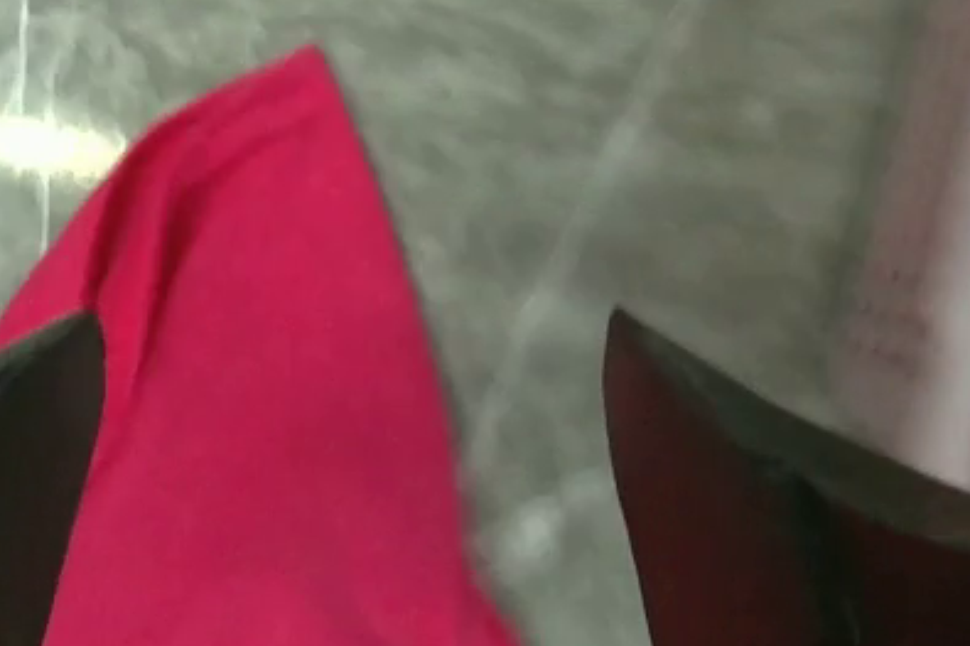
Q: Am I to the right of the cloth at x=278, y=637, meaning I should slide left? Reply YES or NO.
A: YES.
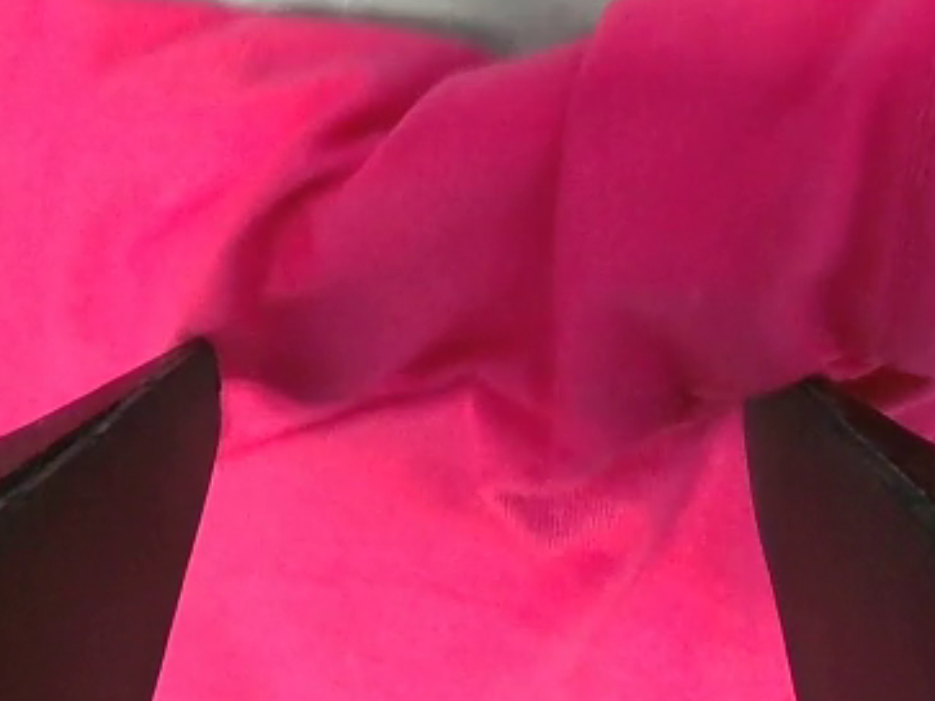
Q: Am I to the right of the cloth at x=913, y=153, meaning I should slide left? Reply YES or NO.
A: NO.
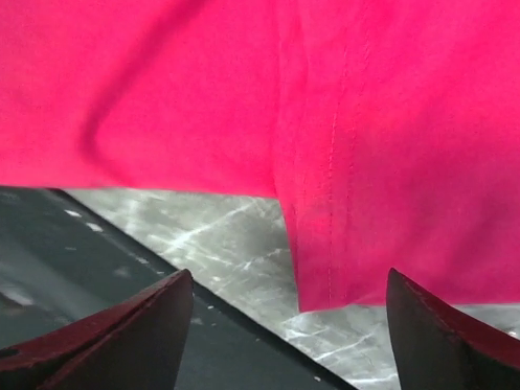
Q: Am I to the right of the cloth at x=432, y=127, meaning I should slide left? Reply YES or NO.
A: NO.
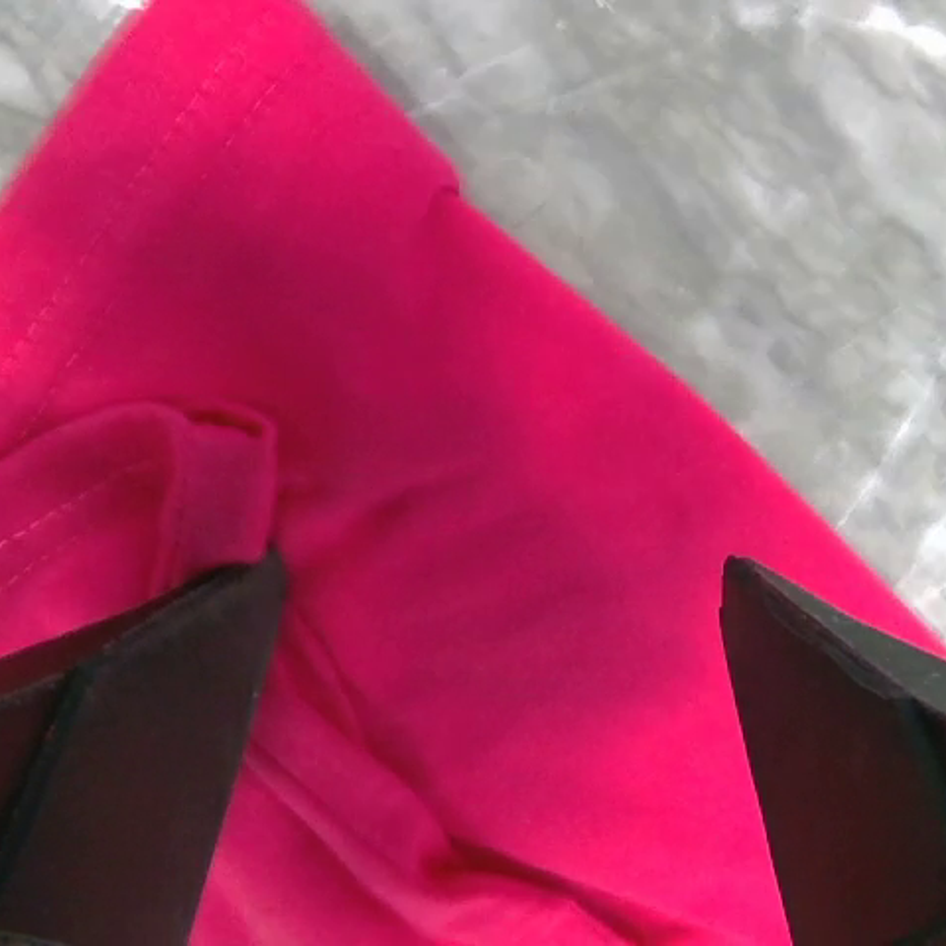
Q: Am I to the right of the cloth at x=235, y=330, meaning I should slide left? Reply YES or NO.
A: YES.
